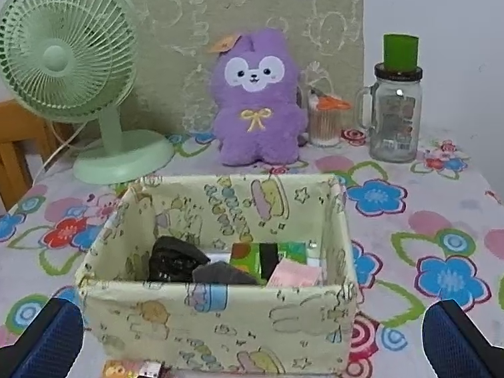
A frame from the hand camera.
For the pale green fabric storage box at pixel (x=294, y=329) to get to the green desk fan, it must be dragged across the image to the left.
toward the pale green fabric storage box at pixel (x=294, y=329), the camera-relative depth direction for the green desk fan: closer
In terms of distance from the viewer, the green lid is, compared with the pale green fabric storage box at pixel (x=294, y=329), farther.
The pale green fabric storage box at pixel (x=294, y=329) is the target; the vertical direction the green lid needs to travel in the image is down.
